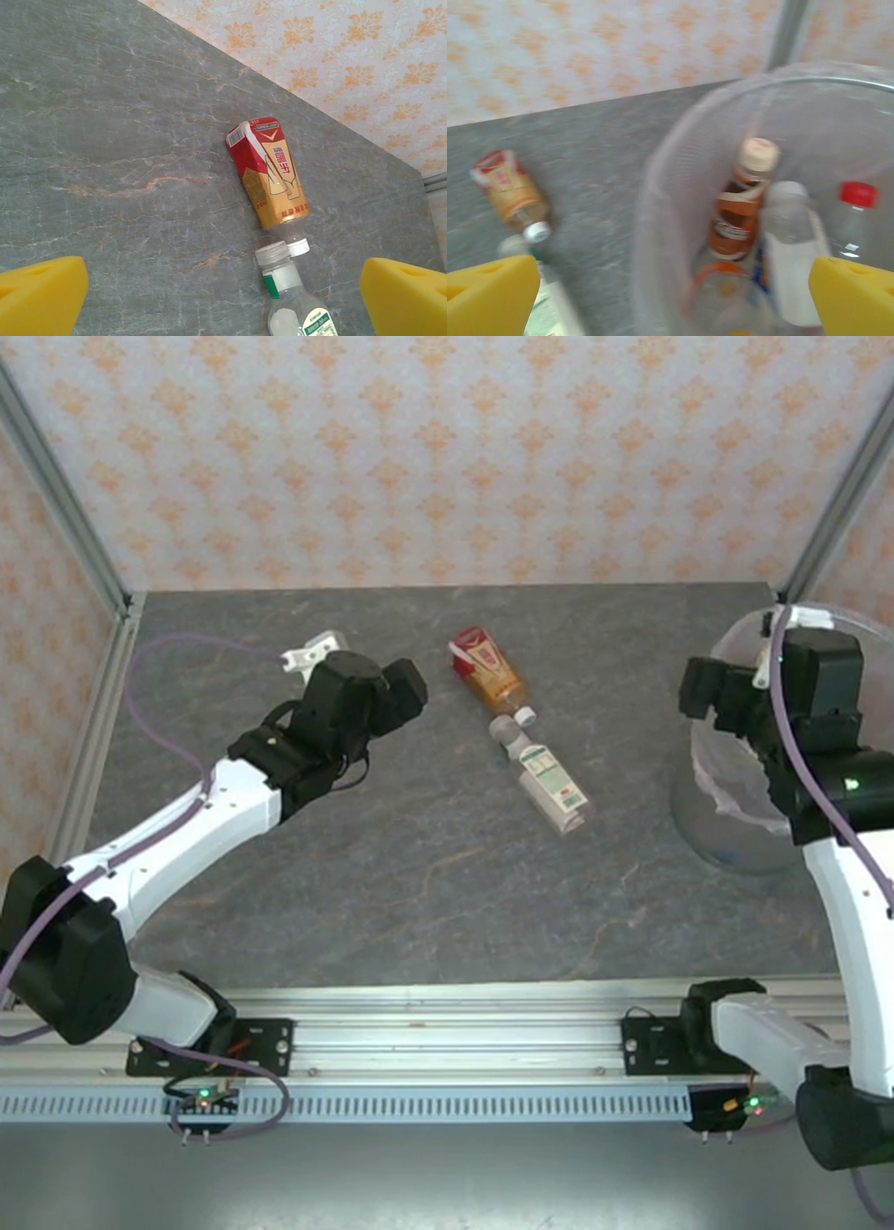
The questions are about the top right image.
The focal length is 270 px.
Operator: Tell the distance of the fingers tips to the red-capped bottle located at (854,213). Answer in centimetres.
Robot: roughly 25.7cm
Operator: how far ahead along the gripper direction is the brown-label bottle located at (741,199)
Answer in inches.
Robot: roughly 6.6in
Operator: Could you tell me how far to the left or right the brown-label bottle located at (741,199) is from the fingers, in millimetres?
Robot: right 70mm
